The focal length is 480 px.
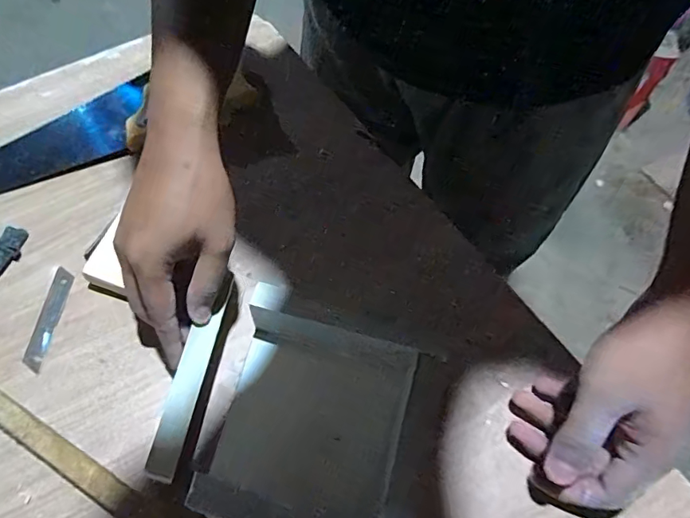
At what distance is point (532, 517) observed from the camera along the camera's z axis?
329 mm

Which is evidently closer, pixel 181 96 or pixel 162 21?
pixel 181 96

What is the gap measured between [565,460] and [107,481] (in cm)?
28.7

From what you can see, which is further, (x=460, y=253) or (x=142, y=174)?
(x=460, y=253)

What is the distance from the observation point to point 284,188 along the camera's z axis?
0.58 m

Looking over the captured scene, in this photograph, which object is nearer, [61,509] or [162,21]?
[61,509]

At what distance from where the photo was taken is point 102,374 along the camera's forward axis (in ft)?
1.14

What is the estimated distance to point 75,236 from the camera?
0.41m

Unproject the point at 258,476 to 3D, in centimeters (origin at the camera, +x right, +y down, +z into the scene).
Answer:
(-6.2, 15.4, 33.0)

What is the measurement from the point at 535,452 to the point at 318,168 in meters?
0.38

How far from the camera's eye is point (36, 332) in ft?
1.17

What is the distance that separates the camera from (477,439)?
1.161 feet

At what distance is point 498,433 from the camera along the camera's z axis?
0.36m

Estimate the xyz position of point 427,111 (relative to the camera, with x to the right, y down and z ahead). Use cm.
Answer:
(8.5, -16.2, 57.2)

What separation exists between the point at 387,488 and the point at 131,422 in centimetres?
19.0

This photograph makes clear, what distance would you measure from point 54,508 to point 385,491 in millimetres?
228

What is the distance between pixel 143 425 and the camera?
1.086ft

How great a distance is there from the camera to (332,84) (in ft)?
1.86

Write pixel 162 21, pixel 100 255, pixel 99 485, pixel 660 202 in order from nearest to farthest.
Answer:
pixel 99 485 < pixel 162 21 < pixel 100 255 < pixel 660 202

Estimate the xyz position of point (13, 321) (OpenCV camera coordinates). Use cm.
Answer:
(-27.4, 5.1, 35.9)

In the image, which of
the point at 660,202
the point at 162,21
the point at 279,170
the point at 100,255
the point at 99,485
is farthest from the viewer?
the point at 660,202

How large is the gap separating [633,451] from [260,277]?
27.4cm

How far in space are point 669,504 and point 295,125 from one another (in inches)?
18.77
